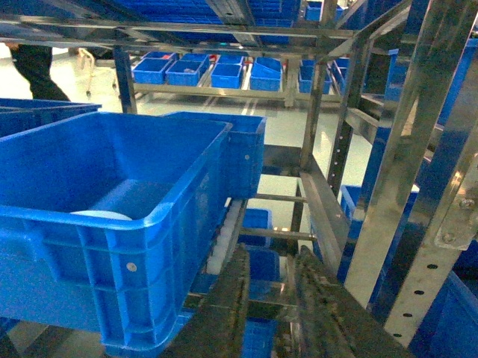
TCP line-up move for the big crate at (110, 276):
137 mm to the left; 145 mm down
